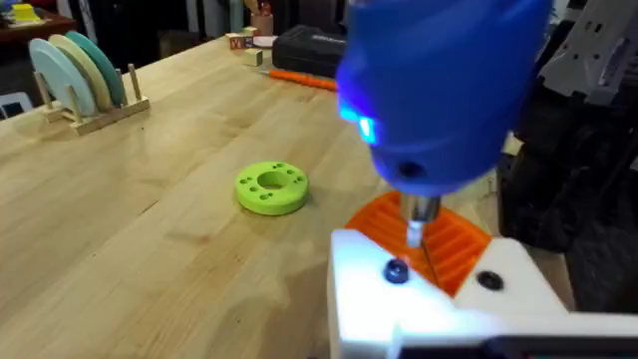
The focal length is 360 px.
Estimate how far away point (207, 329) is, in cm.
29.9
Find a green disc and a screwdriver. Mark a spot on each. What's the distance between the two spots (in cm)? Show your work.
Green disc: pixel (271, 187), depth ~ 45.4 cm
Screwdriver: pixel (438, 90), depth ~ 7.3 cm
Gap across the image ~ 8.4 cm
Depth gap = 45.4 - 7.3 = 38.1 cm
Distance = sqrt(gap across the image**2 + depth gap**2) = sqrt(8.4**2 + 38.1**2) = 39.0 cm
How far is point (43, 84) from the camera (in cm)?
52.3
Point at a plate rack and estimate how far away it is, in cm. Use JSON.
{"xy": [97, 124], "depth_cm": 53.8}
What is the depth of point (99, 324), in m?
0.294
